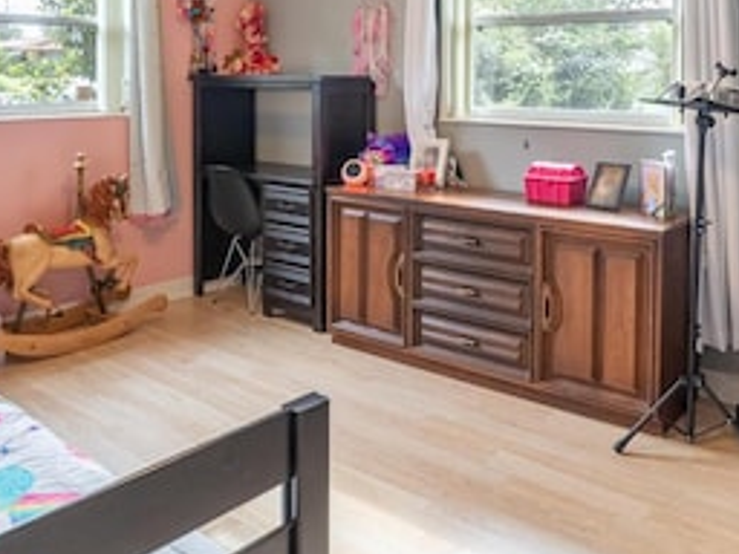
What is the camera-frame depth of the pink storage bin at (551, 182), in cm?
356.1
